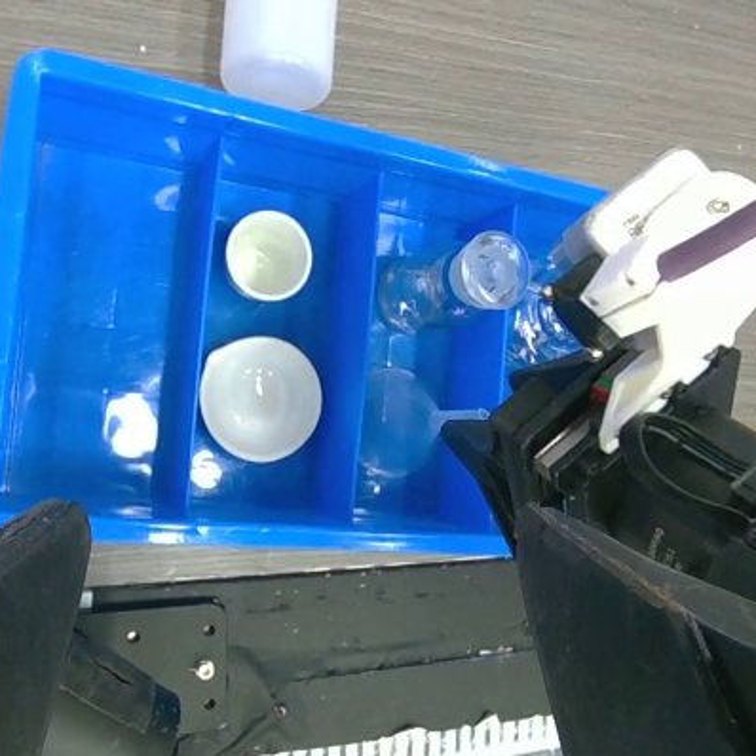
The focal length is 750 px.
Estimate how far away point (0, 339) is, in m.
0.293
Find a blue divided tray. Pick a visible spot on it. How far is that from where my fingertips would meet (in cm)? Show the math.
Where the fingertips would meet: pixel (300, 519), depth ≈ 14.9 cm
Blue divided tray: pixel (132, 168), depth ≈ 39.0 cm
Forward = object depth - fingertip depth = 39.0 - 14.9 = 24.1 cm
Right of the fingertips ≈ -9.4 cm
Down from the fingertips ≈ -15.5 cm
Distance = sqrt(forward^2 + right^2 + down^2) = sqrt(24.1^2 + (-9.4)^2 + (-15.5)^2) = 30.2 cm
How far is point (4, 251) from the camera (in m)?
0.294
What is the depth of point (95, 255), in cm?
38.5
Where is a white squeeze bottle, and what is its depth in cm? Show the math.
Position in the image: (280, 19)
Edges: (222, 32), (332, 39)
Size in pixels = sqrt((332 - 222)^2 + (39 - 32)^2) = 110 px
Real size ≈ 5.6 cm
Distance = focal length * real size / size in pixels = 750 * 5.6 / 110 = 38.2 cm
